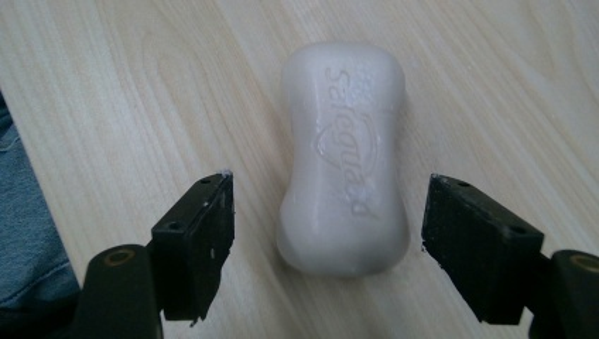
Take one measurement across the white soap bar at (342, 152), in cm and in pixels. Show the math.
Actual size ≈ 9.1 cm
Opposite edges: (342, 43), (342, 276)
Size in pixels = 276 − 43 = 233 px
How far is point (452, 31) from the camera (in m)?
0.154
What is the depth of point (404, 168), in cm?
14.3
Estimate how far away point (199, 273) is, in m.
0.071
